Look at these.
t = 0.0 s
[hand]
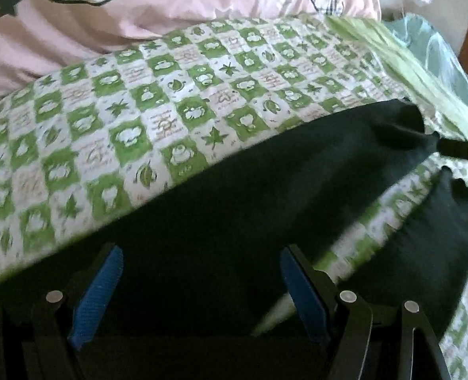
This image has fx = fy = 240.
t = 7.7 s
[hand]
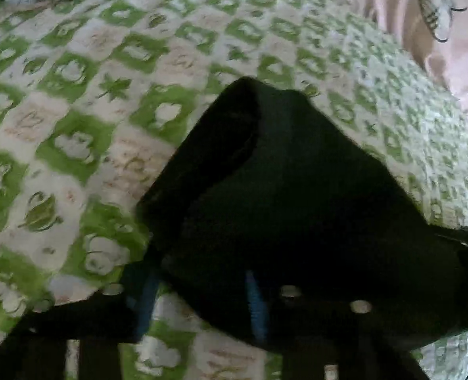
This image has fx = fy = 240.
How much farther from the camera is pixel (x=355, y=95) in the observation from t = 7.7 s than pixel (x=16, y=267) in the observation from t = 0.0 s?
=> 0.099 m
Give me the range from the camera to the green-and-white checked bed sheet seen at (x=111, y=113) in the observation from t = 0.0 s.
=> About 0.237 m
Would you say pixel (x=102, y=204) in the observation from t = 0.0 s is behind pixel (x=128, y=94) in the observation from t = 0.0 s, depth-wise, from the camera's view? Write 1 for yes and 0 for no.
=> 0
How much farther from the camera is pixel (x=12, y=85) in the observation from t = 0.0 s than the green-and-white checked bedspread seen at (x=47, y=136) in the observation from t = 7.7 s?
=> 0.098 m
